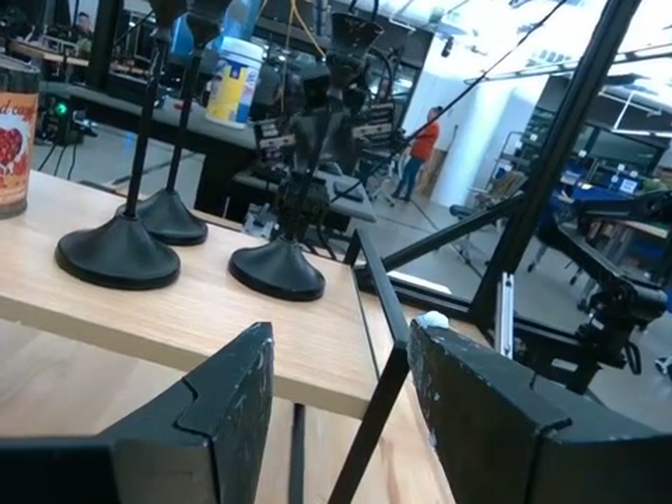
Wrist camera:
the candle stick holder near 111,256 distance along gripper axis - 135 mm
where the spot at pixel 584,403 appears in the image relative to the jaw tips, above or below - below
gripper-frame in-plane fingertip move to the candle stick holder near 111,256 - 112 mm to the left, then 29 mm down
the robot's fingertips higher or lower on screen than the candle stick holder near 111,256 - lower
